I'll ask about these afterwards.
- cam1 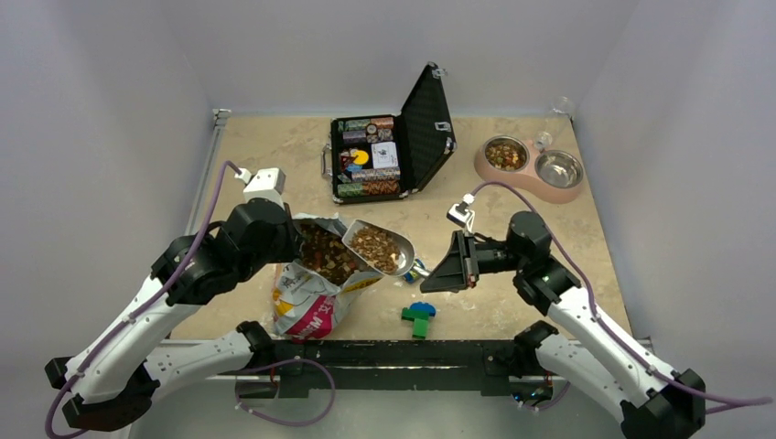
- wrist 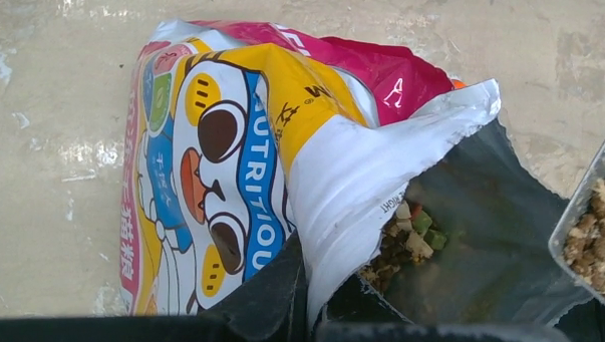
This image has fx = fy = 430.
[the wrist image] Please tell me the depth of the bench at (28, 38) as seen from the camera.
About 37.9 cm
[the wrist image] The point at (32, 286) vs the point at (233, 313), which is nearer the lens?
The point at (233, 313)
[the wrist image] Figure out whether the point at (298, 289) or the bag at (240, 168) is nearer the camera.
The point at (298, 289)
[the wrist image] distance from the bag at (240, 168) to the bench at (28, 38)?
About 31.6 cm
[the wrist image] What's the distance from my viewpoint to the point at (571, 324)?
About 46.8 cm
